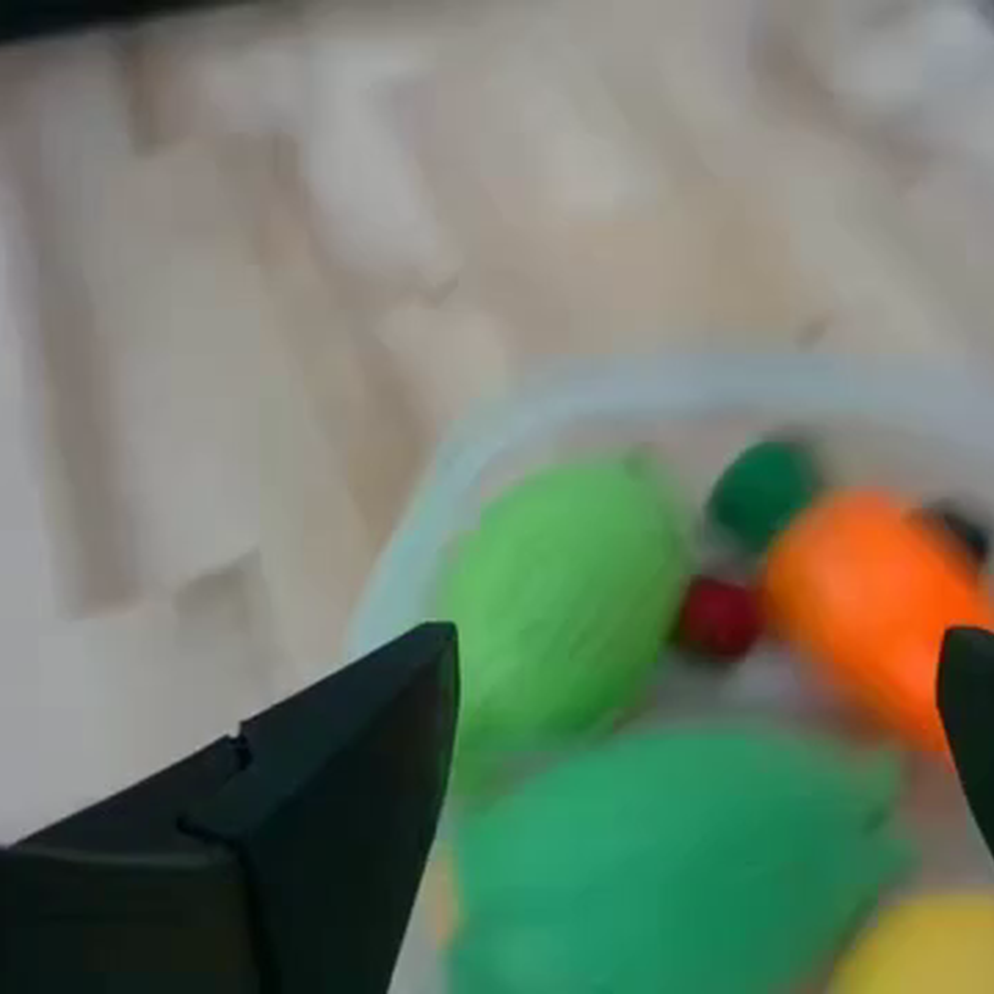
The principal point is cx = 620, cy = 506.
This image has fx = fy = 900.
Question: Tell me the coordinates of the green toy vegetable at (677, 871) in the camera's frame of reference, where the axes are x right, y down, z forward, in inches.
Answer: (0.4, 2.5, 6.2)

